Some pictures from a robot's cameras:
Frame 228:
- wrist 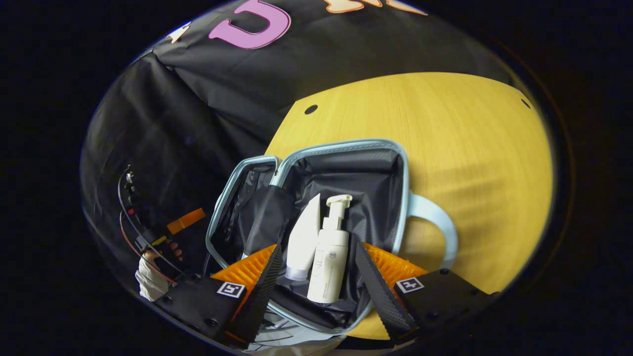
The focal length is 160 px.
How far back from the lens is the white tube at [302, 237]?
245 mm.

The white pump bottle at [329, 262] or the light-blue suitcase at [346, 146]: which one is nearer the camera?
The white pump bottle.

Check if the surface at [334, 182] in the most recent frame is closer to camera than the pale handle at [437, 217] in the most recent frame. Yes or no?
No.

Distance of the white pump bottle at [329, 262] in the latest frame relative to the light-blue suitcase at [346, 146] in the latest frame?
196 mm.

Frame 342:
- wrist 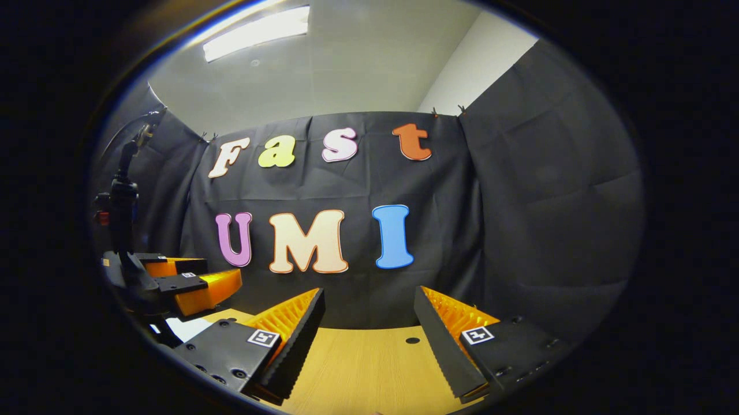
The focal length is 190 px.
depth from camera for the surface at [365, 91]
2007 mm.

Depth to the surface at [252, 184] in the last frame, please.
908 mm.

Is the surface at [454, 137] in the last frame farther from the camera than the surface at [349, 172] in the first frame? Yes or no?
Yes.

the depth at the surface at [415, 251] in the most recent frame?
810 mm.

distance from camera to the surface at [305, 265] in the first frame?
214 mm.

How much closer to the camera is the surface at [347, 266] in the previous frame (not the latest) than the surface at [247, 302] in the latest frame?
507 mm.

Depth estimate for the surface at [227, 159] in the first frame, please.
810 mm.

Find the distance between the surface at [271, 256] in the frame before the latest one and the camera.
118 mm.

